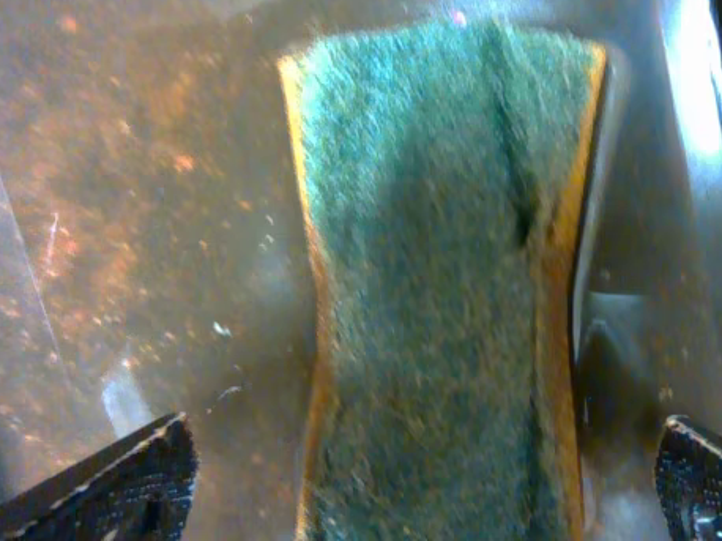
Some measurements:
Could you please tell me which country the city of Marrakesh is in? Marrakesh is in Morocco.
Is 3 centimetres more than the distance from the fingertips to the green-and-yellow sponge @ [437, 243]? No.
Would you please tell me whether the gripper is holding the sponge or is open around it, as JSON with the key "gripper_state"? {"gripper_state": "open"}
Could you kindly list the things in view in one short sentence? I can see a green and yellow sponge, a shiny brown-stained surface and two dark gripper fingertips.
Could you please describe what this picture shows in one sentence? A close-up view from a gripper shows a worn sponge with a green scouring side and yellow edges lying on a shiny, stained surface, with dark gripper fingertips at the lower corners.
